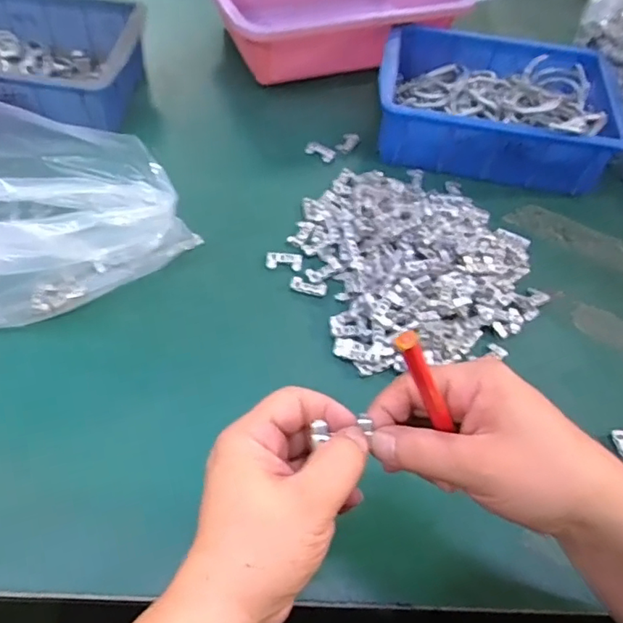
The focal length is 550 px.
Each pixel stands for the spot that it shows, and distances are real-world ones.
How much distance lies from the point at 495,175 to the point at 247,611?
49.3 centimetres

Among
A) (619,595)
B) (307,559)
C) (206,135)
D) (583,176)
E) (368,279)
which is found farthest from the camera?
(206,135)

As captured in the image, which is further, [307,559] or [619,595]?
[619,595]

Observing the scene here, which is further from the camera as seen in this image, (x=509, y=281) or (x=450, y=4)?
(x=450, y=4)

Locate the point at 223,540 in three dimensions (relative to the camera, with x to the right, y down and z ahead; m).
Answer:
(-0.037, 0.095, 0.225)

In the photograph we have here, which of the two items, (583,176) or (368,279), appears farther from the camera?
(583,176)

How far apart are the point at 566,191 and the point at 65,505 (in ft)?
1.785

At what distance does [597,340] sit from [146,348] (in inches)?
15.16

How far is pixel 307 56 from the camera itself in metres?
0.607

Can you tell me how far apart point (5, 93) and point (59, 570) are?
1.441 feet

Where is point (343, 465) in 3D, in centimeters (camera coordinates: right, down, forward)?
(1.4, 6.8, 24.1)

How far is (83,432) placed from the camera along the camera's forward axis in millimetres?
452

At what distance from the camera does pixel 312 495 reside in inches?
9.20

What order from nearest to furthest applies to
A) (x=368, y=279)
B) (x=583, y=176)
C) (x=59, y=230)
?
(x=59, y=230)
(x=368, y=279)
(x=583, y=176)

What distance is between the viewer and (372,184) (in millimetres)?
547

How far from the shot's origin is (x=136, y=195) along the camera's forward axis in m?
0.413

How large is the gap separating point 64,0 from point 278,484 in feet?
2.074

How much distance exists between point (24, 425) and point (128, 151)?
23.5cm

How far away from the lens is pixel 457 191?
1.832 ft

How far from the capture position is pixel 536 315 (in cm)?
47.7

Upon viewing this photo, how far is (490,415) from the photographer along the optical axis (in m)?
0.255

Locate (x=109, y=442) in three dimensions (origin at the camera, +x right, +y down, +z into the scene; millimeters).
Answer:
(-172, 111, 457)

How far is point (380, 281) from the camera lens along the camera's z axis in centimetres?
46.2
